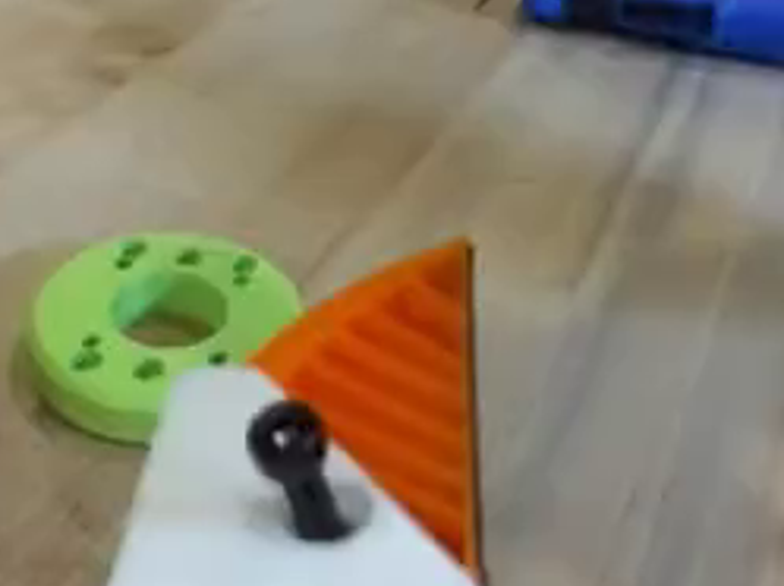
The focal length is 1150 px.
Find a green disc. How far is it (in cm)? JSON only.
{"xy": [159, 307], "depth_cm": 40.8}
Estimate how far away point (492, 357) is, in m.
0.423
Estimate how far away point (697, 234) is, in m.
0.511
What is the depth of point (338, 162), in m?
0.510
